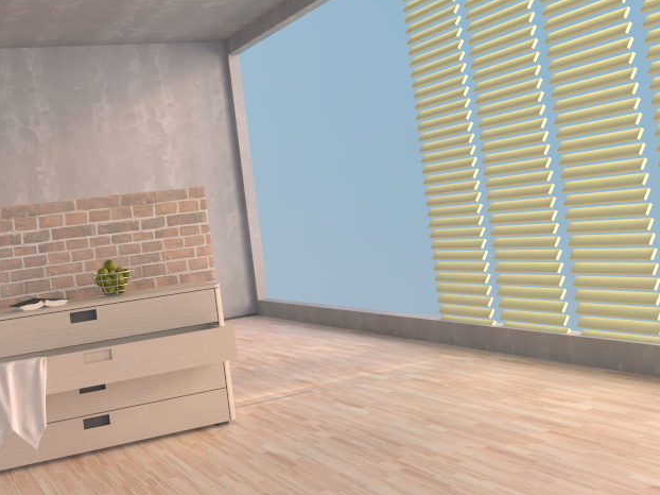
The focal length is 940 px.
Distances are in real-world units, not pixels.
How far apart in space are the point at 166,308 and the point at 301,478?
1153 millimetres

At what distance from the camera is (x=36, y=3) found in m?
6.33

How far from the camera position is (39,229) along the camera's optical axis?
4224mm

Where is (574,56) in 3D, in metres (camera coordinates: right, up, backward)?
(1.12, 0.87, -4.27)

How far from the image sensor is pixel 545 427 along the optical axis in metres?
3.40

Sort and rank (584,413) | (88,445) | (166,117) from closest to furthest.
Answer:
(584,413), (88,445), (166,117)

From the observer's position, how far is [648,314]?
13.2 ft

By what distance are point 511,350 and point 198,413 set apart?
1773 mm

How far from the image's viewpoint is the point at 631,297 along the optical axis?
412 cm

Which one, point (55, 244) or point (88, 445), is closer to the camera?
point (88, 445)

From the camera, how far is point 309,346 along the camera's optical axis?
6141mm

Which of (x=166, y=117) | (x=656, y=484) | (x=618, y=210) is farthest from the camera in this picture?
(x=166, y=117)

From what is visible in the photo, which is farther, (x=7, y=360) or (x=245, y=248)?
(x=245, y=248)

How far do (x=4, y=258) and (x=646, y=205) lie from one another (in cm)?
279

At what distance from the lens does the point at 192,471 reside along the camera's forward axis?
342 cm

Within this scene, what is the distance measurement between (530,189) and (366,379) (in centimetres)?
126

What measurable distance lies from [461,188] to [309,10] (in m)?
2.31

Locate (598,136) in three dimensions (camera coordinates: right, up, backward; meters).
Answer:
(1.21, 0.50, -4.20)

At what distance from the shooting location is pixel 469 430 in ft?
11.5

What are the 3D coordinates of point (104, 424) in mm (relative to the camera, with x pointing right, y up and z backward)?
(-926, -726, -3913)

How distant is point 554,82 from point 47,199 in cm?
480

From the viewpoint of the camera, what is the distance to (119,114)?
316 inches
